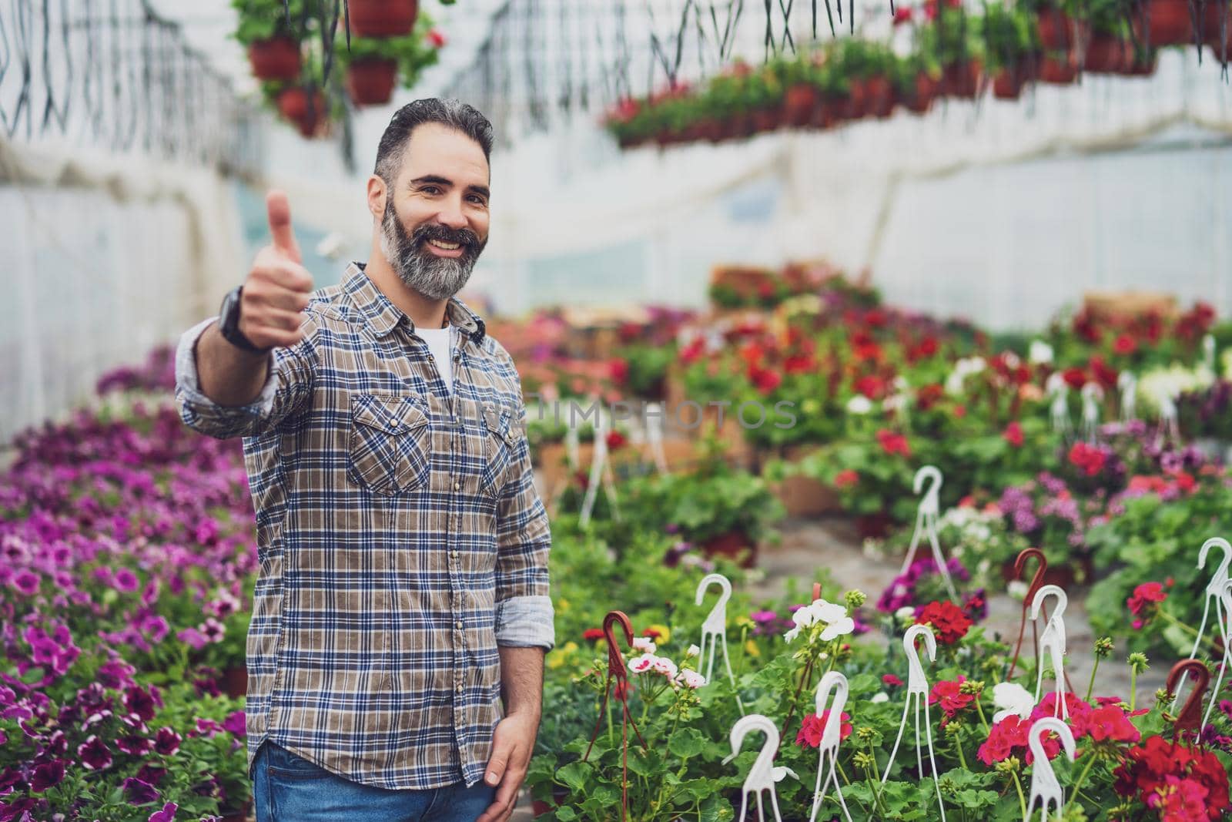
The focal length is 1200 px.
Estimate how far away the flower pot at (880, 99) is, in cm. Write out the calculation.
Opposite edges: (880, 76), (880, 118)
Real size ≈ 27.4 cm
Size in the image = 118 − 76 = 42 px
Distance from the camera = focal length × real size / size in the image = 1200 × 27.4 / 42 = 782.9 cm
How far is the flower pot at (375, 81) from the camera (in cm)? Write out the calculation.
Opposite edges: (372, 56), (372, 107)
Real size ≈ 23.2 cm
Size in the image = 107 − 56 = 51 px
Distance from the camera = focal length × real size / size in the image = 1200 × 23.2 / 51 = 545.9 cm
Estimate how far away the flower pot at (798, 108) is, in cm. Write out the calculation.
Opposite edges: (800, 83), (800, 127)
Real size ≈ 29.0 cm
Size in the image = 127 − 83 = 44 px
Distance from the camera = focal length × real size / size in the image = 1200 × 29.0 / 44 = 790.9 cm
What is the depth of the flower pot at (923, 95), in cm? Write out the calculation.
Opposite edges: (931, 76), (912, 113)
Real size ≈ 25.4 cm
Size in the image = √((931 − 912)² + (113 − 76)²) = 42 px
Distance from the camera = focal length × real size / size in the image = 1200 × 25.4 / 42 = 725.7 cm
